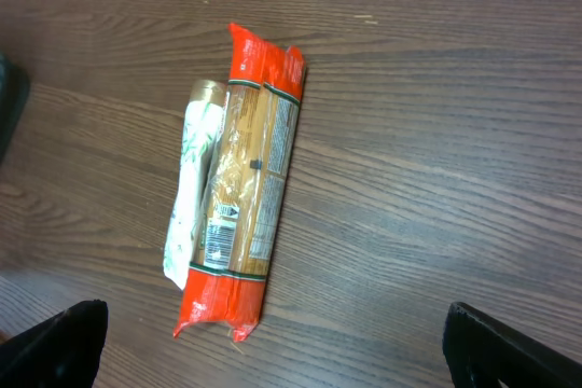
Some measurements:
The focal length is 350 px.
What's the forward offset of the barcode @ (219,227) from the fingertips along the tool axis? Reply in plain English.

The fingertips would draw even with the barcode @ (219,227) after a forward move of 8.1 inches.

What's the forward offset of the white label @ (272,194) from the fingertips along the tool axis? Reply in plain English.

The fingertips would draw even with the white label @ (272,194) after a forward move of 9.5 inches.

What's the forward offset of the pasta packet @ (248,171) from the fingertips along the tool axis? Reply in plain English.

The fingertips would draw even with the pasta packet @ (248,171) after a forward move of 9.4 inches.

Where is the barcode @ (219,227) left-right relative to the gripper fingers, and how far? Reply in plain English.

The horizontal offset in the image from the tool tip to the barcode @ (219,227) is 2.0 inches left.

The pasta packet @ (248,171) — left of the gripper or not? Yes or no?

yes

